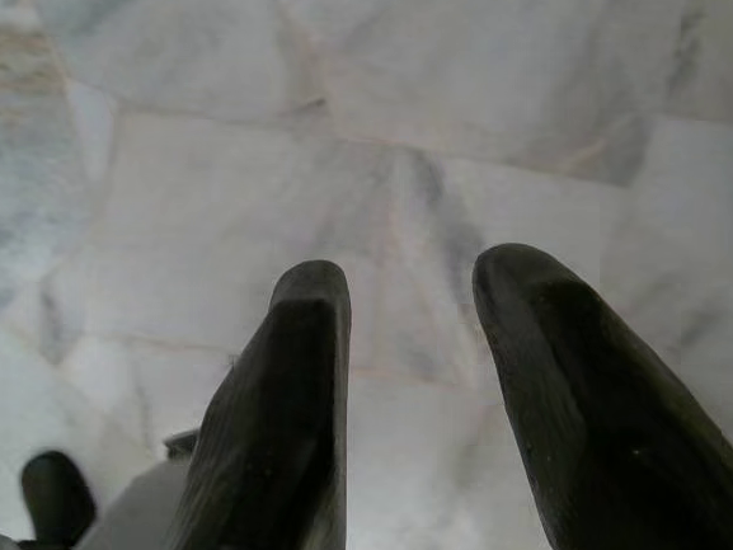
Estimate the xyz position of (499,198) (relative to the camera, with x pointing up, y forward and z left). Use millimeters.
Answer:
(109, 736, -190)

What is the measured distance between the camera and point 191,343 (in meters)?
0.667

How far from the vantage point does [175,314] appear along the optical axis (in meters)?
0.666

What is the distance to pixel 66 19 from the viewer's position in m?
0.673

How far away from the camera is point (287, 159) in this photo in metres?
0.694

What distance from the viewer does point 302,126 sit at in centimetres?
69.9

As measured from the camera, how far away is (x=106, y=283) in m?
0.658

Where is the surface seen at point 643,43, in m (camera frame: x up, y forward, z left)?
(0.390, 0.861, -0.467)

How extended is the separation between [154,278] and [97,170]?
163mm

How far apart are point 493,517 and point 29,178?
2.499 feet

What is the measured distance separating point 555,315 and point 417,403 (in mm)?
650

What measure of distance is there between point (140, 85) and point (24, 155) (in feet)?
0.575

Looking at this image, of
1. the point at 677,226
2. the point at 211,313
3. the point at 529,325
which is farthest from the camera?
the point at 677,226

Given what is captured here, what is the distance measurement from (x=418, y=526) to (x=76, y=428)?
1.504 feet

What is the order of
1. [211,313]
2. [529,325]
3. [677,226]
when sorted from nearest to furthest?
[529,325] < [211,313] < [677,226]

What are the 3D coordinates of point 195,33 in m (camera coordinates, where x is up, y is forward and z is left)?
(0.333, 0.690, 0.237)

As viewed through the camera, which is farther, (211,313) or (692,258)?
(692,258)

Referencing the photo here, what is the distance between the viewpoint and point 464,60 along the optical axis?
76.9 cm

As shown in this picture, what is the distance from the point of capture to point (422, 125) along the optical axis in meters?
0.727

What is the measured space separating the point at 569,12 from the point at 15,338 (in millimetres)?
957

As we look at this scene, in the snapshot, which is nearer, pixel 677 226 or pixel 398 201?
pixel 398 201

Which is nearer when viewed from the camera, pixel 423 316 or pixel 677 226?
pixel 423 316

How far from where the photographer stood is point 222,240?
2.226 feet
